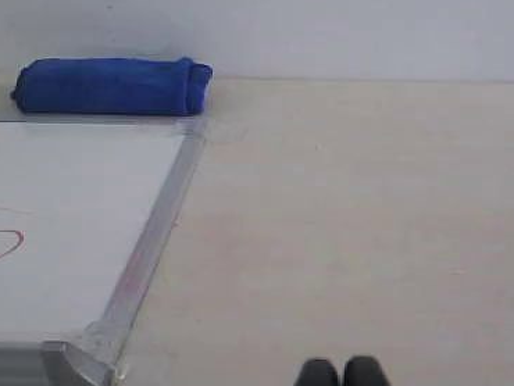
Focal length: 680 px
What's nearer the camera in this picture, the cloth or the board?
The board

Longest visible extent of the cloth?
Approximately 0.160 m

